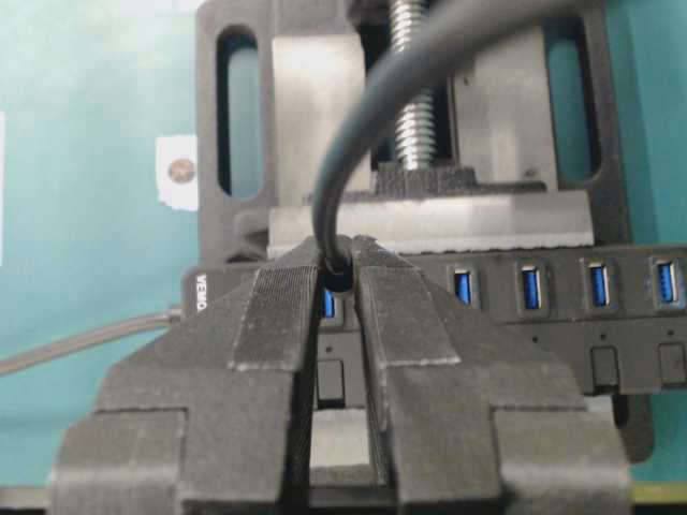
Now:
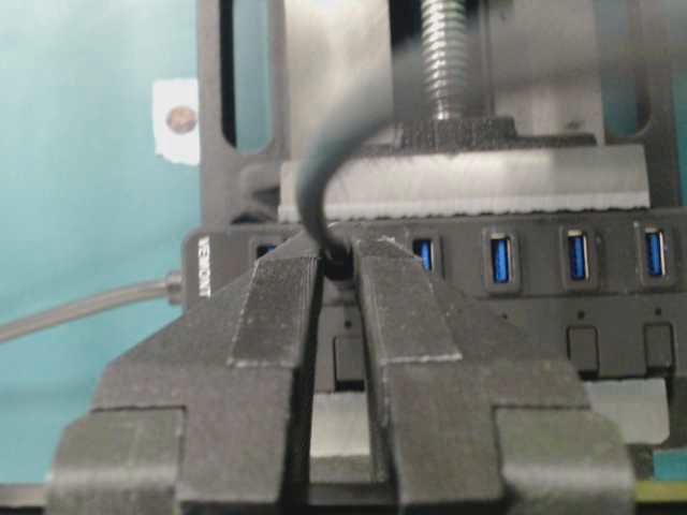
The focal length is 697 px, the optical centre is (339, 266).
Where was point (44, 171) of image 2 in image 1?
[57, 217]
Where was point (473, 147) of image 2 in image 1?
[439, 194]
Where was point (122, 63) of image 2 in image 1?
[129, 121]
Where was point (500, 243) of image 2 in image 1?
[463, 277]
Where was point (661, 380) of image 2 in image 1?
[608, 397]
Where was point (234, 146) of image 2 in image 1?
[229, 194]
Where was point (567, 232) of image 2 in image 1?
[521, 267]
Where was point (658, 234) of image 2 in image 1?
[602, 268]
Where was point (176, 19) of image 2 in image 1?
[178, 82]
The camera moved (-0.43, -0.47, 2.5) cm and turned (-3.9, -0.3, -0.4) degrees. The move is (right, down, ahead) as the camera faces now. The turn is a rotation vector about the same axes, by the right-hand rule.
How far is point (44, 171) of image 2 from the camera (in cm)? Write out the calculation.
Match in image 1: (57, 217)
Lens distortion: small
With the camera's turn undone = (57, 217) rotated by (3.9, 0.3, 0.4) degrees = (60, 167)
Disparity in x = 60 - 44 = 16 px
Pixels from centre = 60 - 339 = -279 px
Depth = (focal length * move right - pixels from centre * move ahead) / disparity = (697 * (-0.43) - (-279) * 2.5) / 16 = (-299.71 - (-697.5)) / 16 = 397.79 / 16 = 24.9 cm
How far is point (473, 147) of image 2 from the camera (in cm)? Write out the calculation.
Match in image 1: (439, 194)
Lens distortion: small
With the camera's turn undone = (439, 194) rotated by (3.9, 0.3, 0.4) degrees = (444, 146)
Disparity in x = 444 - 473 = -29 px
Pixels from centre = 444 - 339 = 105 px
Depth = (focal length * move right - pixels from centre * move ahead) / disparity = (697 * (-0.43) - 105 * 2.5) / (-29) = (-299.71 - 262.5) / (-29) = -562.21 / (-29) = 19.4 cm
